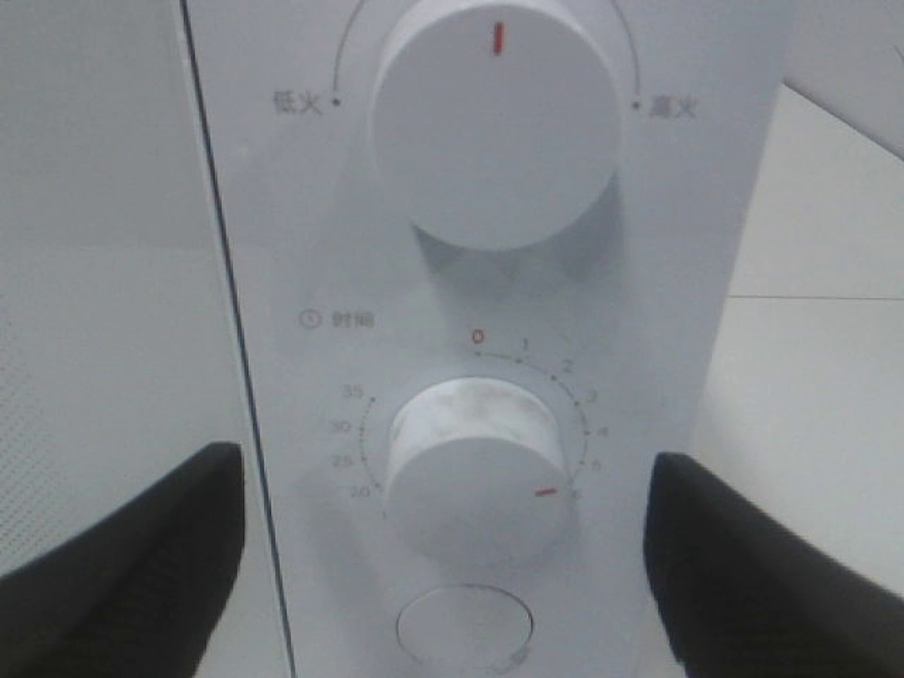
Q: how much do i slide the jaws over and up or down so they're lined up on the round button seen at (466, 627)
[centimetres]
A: right: 0.4cm, then down: 6.8cm
